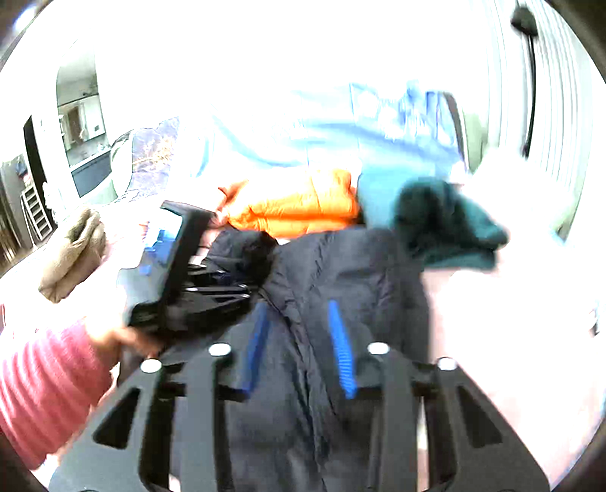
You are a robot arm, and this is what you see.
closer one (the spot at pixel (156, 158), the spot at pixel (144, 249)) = The spot at pixel (144, 249)
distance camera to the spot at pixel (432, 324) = 22.9 cm
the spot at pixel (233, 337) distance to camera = 8.3 cm
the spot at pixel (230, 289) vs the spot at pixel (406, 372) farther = The spot at pixel (230, 289)
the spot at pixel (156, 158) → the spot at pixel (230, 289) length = 135.7 cm
